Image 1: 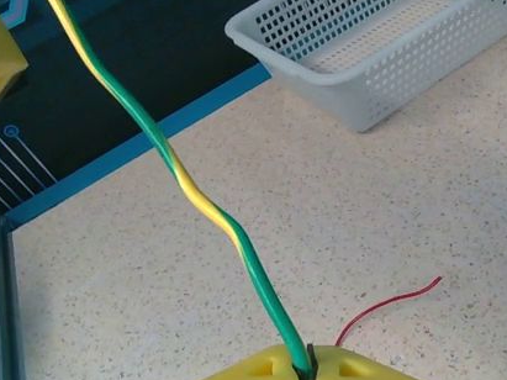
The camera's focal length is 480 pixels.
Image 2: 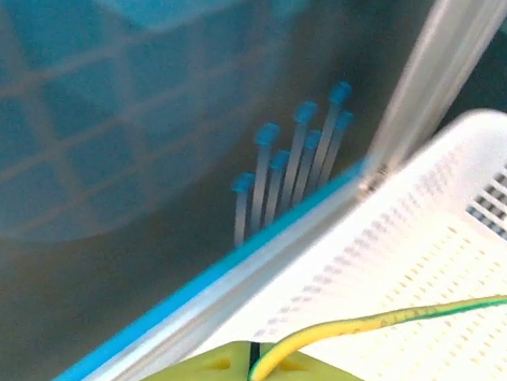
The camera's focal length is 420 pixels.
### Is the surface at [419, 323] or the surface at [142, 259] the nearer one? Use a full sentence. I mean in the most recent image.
The nearer to the camera, of the surface at [419, 323] and the surface at [142, 259], is the surface at [142, 259].

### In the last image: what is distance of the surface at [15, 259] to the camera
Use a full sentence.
Measured from the camera, the surface at [15, 259] is 19.8 cm away.

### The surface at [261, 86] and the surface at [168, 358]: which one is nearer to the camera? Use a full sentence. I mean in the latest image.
Out of the surface at [261, 86] and the surface at [168, 358], closest to the camera is the surface at [261, 86].

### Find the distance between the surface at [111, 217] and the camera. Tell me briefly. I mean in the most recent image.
The surface at [111, 217] sits 22.9 cm from the camera.

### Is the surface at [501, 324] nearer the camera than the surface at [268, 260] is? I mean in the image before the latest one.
Yes

